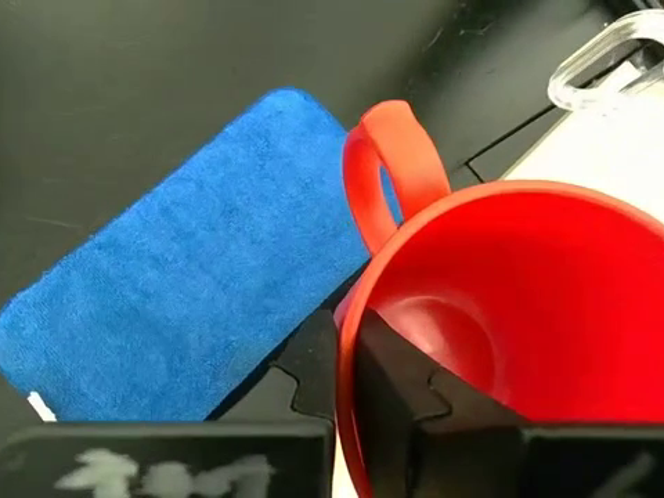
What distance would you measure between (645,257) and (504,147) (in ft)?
0.98

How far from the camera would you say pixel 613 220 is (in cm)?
11.1

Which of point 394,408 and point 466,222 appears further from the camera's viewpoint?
point 466,222

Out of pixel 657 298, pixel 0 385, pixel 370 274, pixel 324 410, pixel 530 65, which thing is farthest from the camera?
pixel 530 65

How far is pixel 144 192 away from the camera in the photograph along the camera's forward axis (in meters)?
0.31

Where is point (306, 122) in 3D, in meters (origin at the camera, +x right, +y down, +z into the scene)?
(-0.020, -0.096, 0.343)

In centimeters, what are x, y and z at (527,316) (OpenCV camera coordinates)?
(5.9, 2.0, 14.1)

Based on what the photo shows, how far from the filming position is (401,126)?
107mm

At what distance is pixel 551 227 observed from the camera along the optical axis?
4.71 inches

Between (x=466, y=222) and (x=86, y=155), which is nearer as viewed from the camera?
(x=466, y=222)

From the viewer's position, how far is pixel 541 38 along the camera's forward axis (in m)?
0.42

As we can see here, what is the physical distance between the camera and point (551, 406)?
0.13 m

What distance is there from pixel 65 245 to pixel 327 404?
29.3cm

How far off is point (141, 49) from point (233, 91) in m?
0.07

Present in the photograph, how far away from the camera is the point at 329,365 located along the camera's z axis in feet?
0.24

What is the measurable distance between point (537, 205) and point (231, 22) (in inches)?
12.46

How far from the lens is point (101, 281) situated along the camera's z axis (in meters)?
0.29
